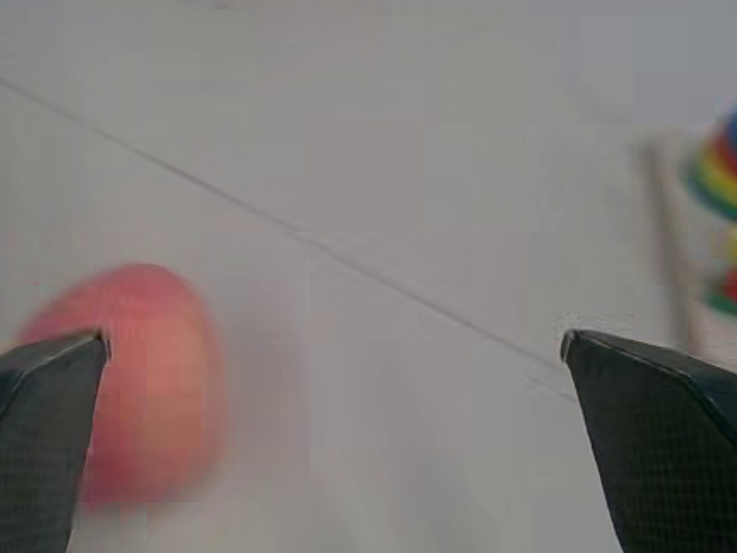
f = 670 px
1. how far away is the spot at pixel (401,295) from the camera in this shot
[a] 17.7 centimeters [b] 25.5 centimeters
[b] 25.5 centimeters
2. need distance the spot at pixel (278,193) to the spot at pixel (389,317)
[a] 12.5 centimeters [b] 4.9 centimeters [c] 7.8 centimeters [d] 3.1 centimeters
[c] 7.8 centimeters
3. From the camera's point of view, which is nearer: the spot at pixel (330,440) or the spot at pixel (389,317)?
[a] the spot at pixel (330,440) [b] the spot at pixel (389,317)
[a] the spot at pixel (330,440)
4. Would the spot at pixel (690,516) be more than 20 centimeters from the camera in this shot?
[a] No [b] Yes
[a] No
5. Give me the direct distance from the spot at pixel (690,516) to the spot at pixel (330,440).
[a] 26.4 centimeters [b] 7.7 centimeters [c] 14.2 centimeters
[c] 14.2 centimeters
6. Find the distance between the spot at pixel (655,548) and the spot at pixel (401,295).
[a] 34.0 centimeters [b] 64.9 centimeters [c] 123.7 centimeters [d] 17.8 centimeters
[d] 17.8 centimeters
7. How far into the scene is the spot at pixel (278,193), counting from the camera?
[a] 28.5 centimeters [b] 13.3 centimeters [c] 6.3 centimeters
[a] 28.5 centimeters
